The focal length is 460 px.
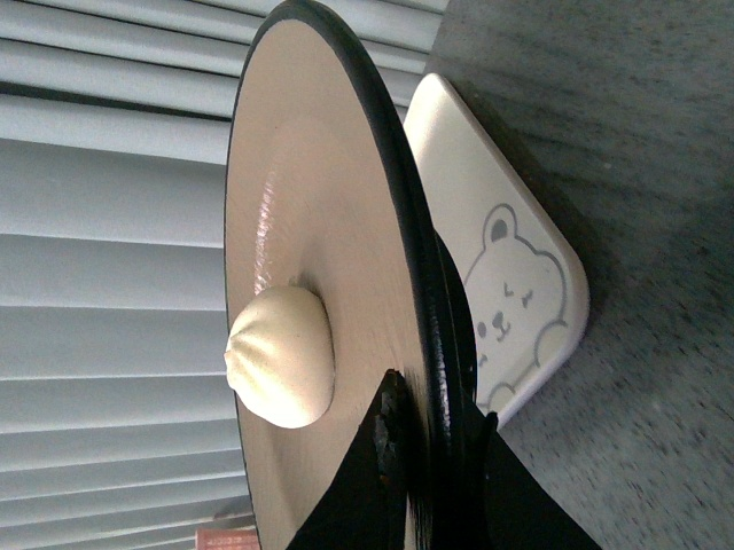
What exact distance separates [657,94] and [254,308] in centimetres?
17.6

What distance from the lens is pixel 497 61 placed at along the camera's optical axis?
28.2cm

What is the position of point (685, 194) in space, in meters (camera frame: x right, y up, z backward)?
(0.113, 0.031, -0.161)

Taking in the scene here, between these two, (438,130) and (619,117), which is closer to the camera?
(619,117)

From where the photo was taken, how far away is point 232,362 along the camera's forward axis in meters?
0.175

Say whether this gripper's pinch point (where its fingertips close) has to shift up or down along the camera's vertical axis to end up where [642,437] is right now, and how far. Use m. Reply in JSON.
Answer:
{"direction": "down", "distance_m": 0.037}

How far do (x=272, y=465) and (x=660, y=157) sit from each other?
0.221 m

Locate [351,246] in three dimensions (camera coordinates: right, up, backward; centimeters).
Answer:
(-0.5, 1.0, -13.8)

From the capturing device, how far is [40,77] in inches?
14.17

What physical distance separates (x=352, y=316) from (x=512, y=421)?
14.5cm

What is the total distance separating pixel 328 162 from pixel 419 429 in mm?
95

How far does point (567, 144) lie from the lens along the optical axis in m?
0.220

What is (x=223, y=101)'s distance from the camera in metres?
0.393

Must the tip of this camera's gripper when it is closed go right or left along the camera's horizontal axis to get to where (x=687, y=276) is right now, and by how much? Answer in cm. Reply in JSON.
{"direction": "right", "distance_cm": 10.4}

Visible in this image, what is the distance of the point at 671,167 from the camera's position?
0.166 metres

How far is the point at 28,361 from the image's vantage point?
1.983ft

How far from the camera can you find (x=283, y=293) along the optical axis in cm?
17.9

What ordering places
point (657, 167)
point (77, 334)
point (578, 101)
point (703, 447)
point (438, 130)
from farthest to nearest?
point (77, 334) > point (438, 130) > point (578, 101) > point (657, 167) > point (703, 447)

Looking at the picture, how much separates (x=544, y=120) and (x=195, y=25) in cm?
27.5

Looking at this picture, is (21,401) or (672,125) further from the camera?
(21,401)

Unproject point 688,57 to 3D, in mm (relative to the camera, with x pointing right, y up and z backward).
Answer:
(116, 80, -163)

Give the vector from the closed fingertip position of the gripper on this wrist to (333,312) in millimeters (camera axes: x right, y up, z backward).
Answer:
(-20, 11, -66)

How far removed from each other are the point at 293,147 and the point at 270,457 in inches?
6.14

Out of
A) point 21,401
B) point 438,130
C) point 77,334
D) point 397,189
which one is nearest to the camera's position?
point 397,189

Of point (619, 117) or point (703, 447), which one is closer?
point (703, 447)

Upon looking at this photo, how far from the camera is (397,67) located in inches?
15.72

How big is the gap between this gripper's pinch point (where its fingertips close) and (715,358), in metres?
0.116
